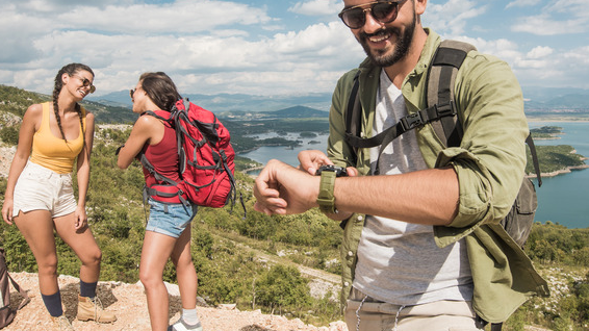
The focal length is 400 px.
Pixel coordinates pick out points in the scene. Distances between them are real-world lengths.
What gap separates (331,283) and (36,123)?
25.5 metres

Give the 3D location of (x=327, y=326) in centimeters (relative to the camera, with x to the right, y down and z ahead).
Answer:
(42, 204, 507)

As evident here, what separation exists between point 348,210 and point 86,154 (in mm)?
3587

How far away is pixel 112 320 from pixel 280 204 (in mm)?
4012

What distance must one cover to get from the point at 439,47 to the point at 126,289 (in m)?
5.13

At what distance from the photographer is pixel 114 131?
51.6 m

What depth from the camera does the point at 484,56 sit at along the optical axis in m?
1.29

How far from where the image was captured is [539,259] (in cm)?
4064

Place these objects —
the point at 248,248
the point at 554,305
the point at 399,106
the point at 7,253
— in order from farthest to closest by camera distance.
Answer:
the point at 248,248 > the point at 554,305 > the point at 7,253 > the point at 399,106

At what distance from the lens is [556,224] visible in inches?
2292

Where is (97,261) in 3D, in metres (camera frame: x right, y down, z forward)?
(-1.97, 0.96, 4.02)

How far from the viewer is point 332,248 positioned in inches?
1670

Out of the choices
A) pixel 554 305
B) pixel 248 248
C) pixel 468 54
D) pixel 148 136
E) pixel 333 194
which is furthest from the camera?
pixel 248 248

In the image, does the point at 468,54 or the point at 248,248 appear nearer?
the point at 468,54

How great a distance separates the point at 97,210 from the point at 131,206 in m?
5.79

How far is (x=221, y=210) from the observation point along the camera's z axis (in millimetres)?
45265

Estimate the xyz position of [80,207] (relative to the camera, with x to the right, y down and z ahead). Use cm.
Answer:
(-202, 40, 380)

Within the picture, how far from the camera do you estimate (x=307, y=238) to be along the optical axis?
1755 inches

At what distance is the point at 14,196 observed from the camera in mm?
3511

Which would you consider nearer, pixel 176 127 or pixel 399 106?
pixel 399 106

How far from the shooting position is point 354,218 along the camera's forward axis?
69.5 inches

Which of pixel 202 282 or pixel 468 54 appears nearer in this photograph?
pixel 468 54

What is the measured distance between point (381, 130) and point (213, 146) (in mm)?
2113
